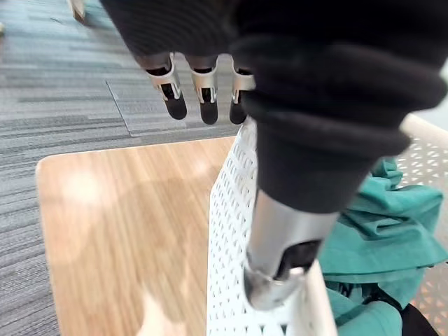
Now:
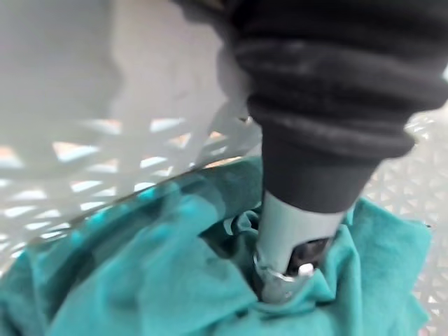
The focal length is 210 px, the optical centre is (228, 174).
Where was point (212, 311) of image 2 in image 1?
out of view
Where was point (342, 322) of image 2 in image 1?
out of view
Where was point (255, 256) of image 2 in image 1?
on the gripper
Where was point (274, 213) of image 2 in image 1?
on the gripper
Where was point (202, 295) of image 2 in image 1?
out of view
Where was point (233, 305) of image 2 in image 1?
out of view
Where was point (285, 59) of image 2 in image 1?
on the gripper
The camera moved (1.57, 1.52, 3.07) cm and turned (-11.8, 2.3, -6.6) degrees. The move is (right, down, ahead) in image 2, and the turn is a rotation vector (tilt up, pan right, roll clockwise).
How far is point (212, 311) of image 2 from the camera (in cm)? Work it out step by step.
Match in image 1: out of view, so can't triangulate
Depth by eye: about 7.4 cm
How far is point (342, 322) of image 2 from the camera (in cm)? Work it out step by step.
Match in image 1: out of view, so can't triangulate
Depth by eye: about 9.0 cm
